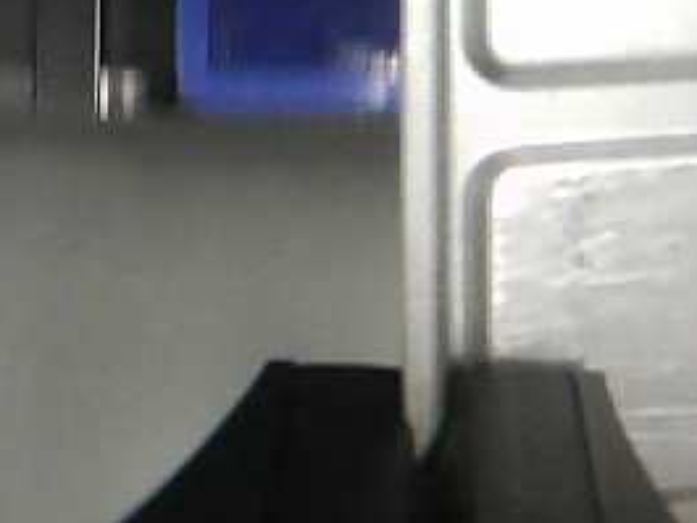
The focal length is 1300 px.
[INFO] the spot at 653,222 or the spot at 629,495 in front: The spot at 629,495
[INFO] distance camera to the spot at 322,442: 10.3 cm
[INFO] the spot at 574,243 ↔ the spot at 543,145 distance: 1.0 cm
[INFO] point-to-point distance the spot at 440,122–the spot at 322,442: 3.6 cm
[INFO] est. distance the spot at 629,495 to the spot at 653,222: 4.0 cm
[INFO] the spot at 543,145 z-depth: 12.4 cm
[INFO] depth reading for the spot at 440,122: 12.3 cm
[INFO] the spot at 574,243 distance to camera: 12.7 cm
